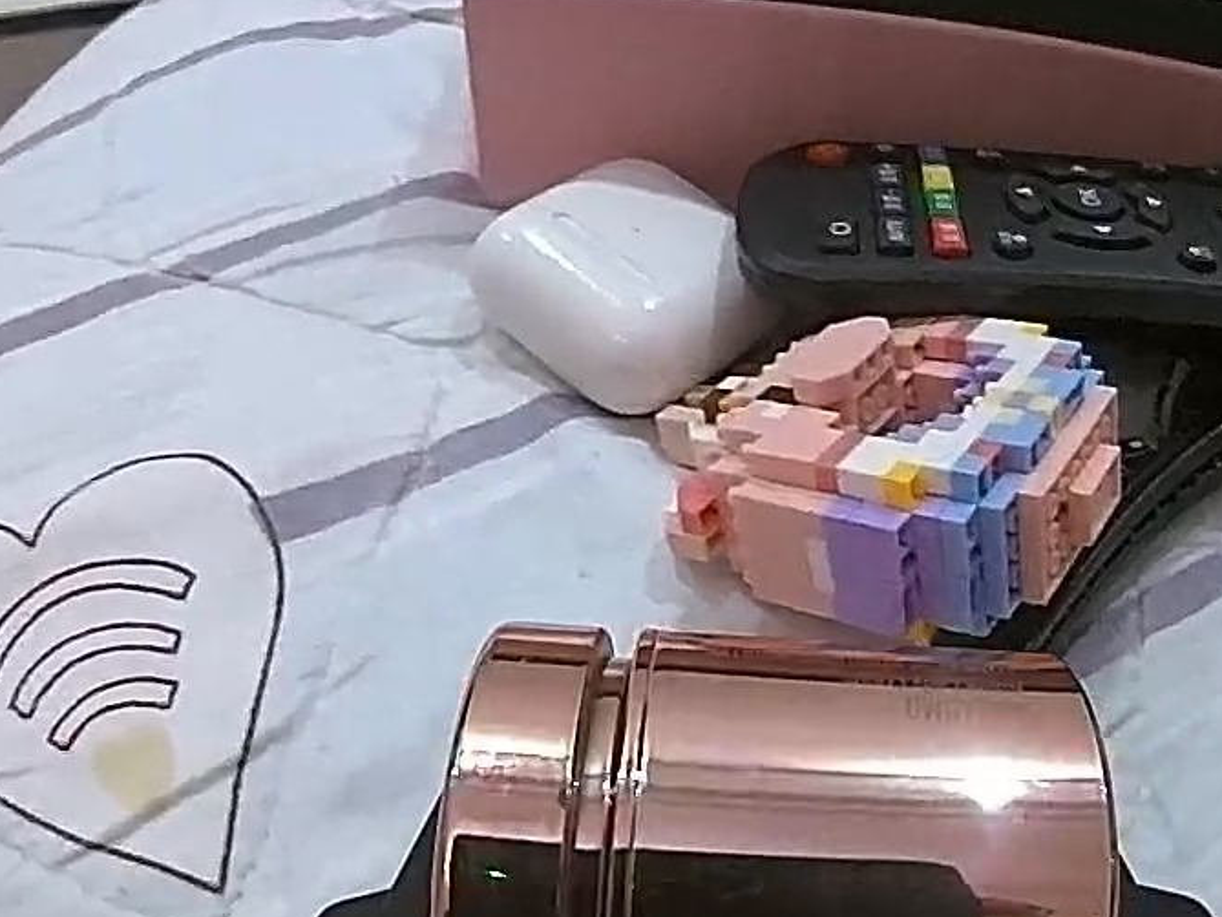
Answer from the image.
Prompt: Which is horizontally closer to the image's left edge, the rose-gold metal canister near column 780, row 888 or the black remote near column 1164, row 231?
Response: The rose-gold metal canister.

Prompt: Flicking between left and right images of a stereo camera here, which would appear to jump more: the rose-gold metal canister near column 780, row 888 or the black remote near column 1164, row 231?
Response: The rose-gold metal canister.

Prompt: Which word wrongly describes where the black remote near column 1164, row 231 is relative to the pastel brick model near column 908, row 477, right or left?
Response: Left.

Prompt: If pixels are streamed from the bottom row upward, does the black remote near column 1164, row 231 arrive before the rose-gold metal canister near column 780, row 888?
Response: No.

